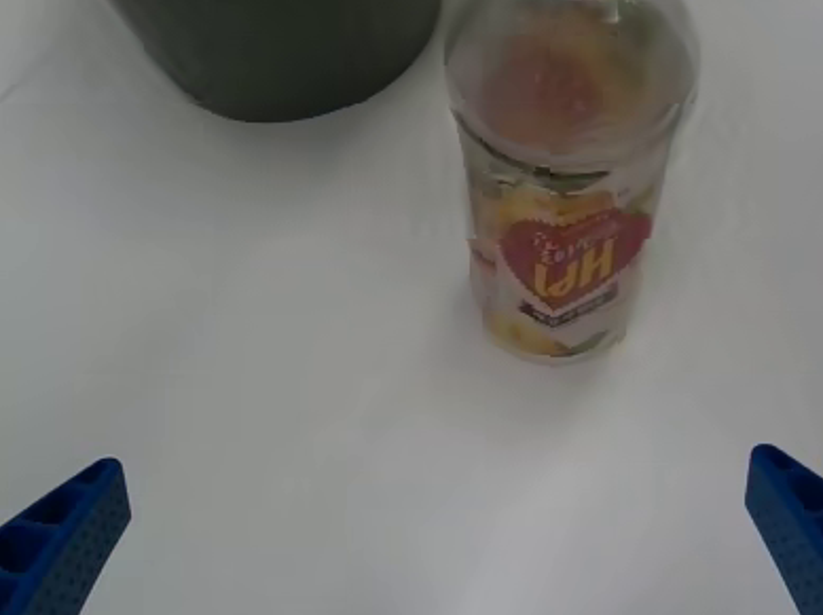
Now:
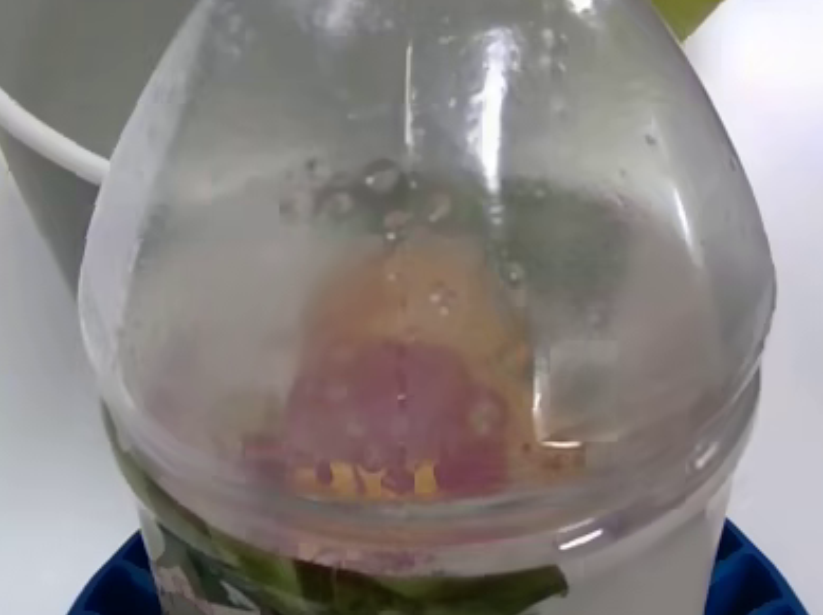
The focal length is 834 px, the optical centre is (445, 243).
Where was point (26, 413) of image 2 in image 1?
[126, 154]
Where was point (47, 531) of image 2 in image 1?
[160, 236]
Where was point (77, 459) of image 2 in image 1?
[175, 178]
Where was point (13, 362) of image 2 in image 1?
[109, 120]
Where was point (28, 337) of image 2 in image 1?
[118, 99]
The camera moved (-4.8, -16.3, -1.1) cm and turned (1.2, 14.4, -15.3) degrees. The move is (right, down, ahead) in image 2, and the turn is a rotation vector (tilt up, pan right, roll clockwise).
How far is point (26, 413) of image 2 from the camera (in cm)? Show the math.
Same point in image 1: (126, 154)
Lens distortion: small
Without the rotation = (126, 154) rotated by (-1.2, -14.4, 15.3) degrees = (-102, 38)
Parallax in y = 38 − 413 = -375 px
Pixels from centre = 38 − 243 = -205 px
Depth = (focal length × move down − pixels from centre × move ahead) / parallax = (834 × (-16.3) − (-205) × (-1.1)) / (-375) = (-13594.2 − 225.5) / (-375) = -13819.7 / (-375) = 36.9 cm
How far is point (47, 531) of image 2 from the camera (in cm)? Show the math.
Same point in image 1: (160, 236)
Lens distortion: small
Without the rotation = (160, 236) rotated by (-1.2, -14.4, 15.3) degrees = (-87, 139)
Parallax in y = 139 − 531 = -392 px
Pixels from centre = 139 − 243 = -104 px
Depth = (focal length × move down − pixels from centre × move ahead) / parallax = (834 × (-16.3) − (-104) × (-1.1)) / (-392) = (-13594.2 − 114.4) / (-392) = -13708.6 / (-392) = 35.0 cm
